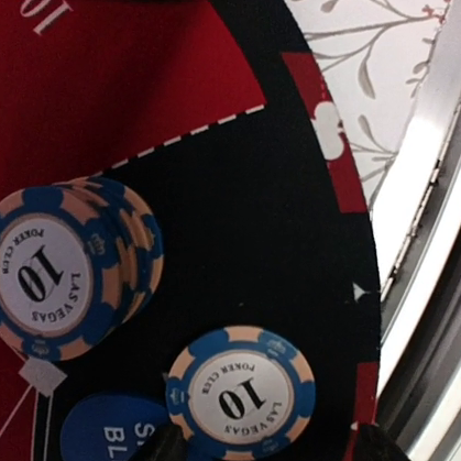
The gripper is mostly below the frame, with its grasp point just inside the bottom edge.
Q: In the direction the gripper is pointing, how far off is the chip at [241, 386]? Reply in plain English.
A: In the pointing direction, the distance still to close between the jaws and the chip at [241, 386] is 0.7 centimeters.
